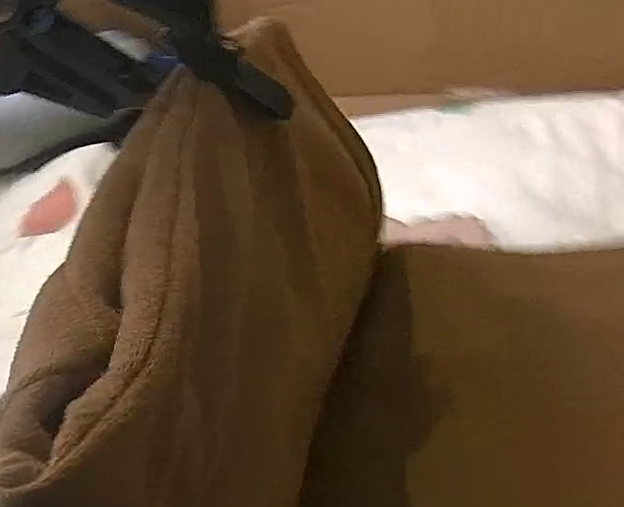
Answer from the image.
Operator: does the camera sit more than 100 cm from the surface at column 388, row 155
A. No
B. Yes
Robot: A. No
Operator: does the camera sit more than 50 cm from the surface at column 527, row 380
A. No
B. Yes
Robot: A. No
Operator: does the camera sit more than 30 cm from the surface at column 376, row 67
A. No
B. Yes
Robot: B. Yes
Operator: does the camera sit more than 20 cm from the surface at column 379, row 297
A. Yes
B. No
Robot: A. Yes
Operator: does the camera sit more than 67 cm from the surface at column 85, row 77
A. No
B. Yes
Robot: A. No
